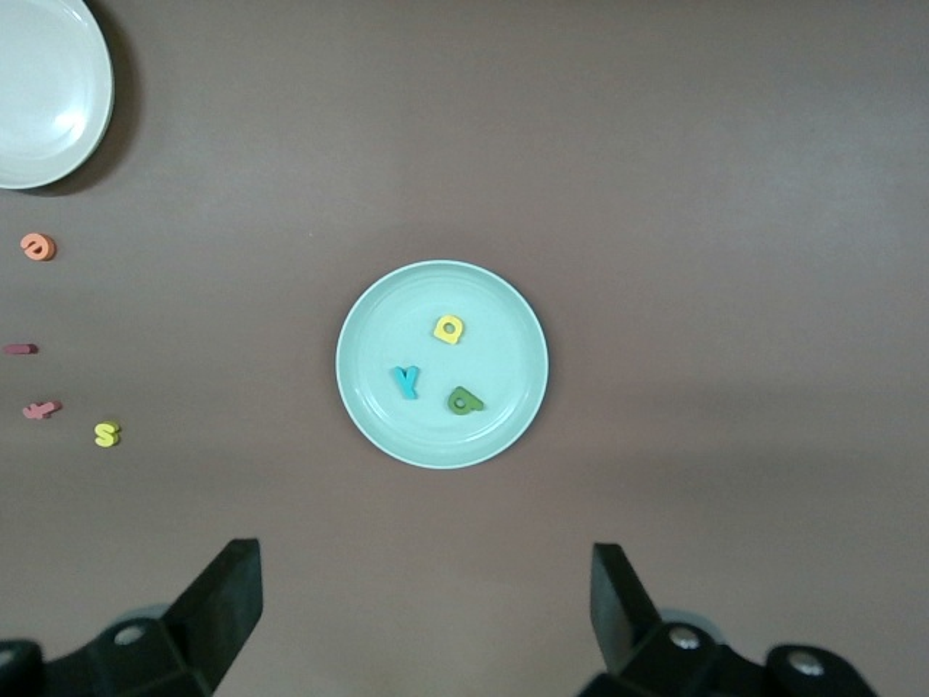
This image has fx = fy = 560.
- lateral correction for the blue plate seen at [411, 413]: left
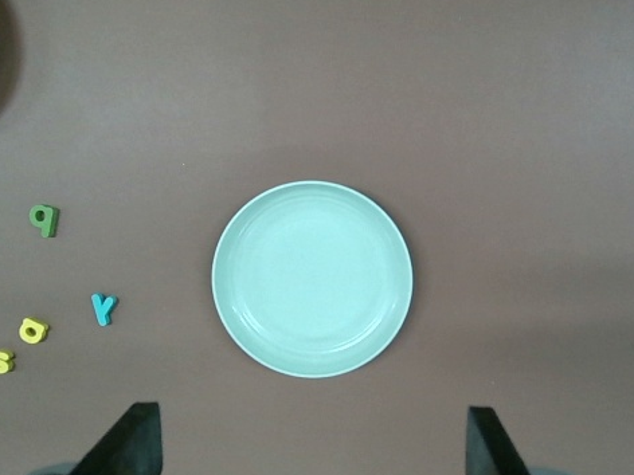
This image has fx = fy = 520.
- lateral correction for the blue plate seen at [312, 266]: left
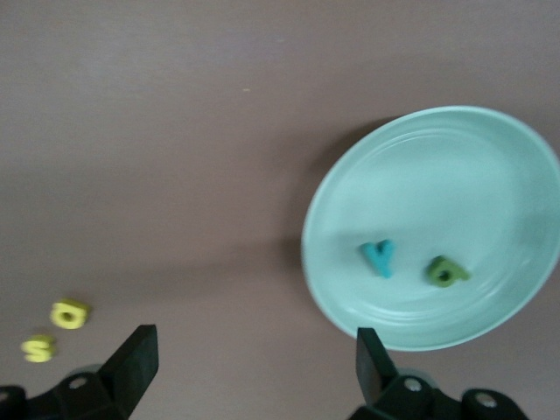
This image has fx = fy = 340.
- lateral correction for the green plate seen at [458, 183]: right
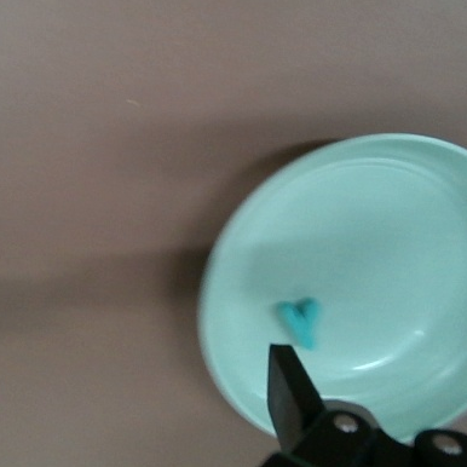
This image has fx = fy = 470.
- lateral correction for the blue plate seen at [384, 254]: right
